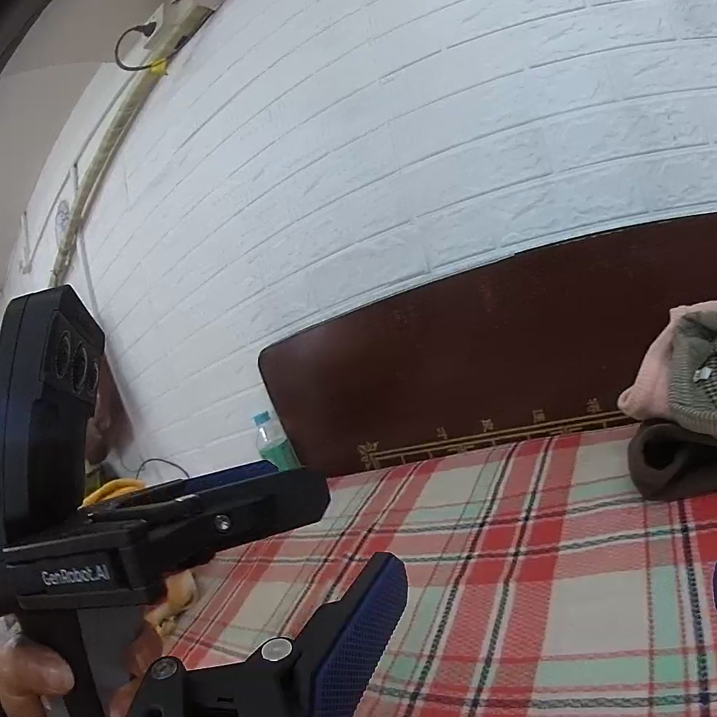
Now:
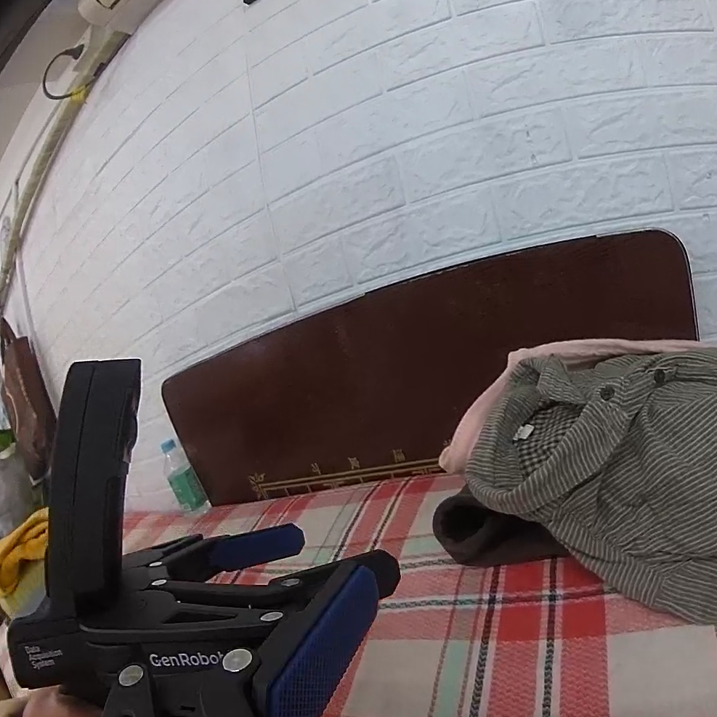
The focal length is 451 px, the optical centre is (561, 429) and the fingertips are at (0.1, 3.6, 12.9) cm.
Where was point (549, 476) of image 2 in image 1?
out of view
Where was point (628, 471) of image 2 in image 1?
out of view
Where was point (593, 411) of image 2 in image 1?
out of view
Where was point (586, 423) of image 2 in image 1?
out of view
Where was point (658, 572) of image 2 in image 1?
out of view
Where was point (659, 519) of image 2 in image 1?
out of view
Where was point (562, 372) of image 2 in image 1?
out of view
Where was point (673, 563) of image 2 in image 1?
out of view
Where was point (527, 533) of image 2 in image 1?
[713, 464]
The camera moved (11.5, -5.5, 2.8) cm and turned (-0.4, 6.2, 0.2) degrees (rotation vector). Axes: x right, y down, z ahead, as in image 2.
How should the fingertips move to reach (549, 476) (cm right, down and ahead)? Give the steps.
Same point in image 1: out of view, so can't triangulate
Depth ≈ 32.0 cm
Right of the camera = (x - centre x) × depth / focal length = (549 - 561) × 32.0 / 451 = -0.9 cm
Down from the camera = (y - centre y) × depth / focal length = (476 - 429) × 32.0 / 451 = 3.3 cm
From the fingertips = (right, down, depth) - fingertips = (-0.9, 3.3, 32.0) - (0.1, 3.6, 12.9) = (-1.0, -0.3, 19.1) cm
Between the fingers? no
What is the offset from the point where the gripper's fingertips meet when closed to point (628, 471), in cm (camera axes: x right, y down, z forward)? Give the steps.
Same point in image 1: out of view, so can't triangulate
Depth ≈ 32.2 cm
Right of the camera = (x - centre x) × depth / focal length = (628 - 561) × 32.2 / 451 = 4.8 cm
Down from the camera = (y - centre y) × depth / focal length = (471 - 429) × 32.2 / 451 = 3.0 cm
From the fingertips = (right, down, depth) - fingertips = (4.8, 3.0, 32.2) - (0.1, 3.6, 12.9) = (4.7, -0.6, 19.3) cm
Between the fingers? no
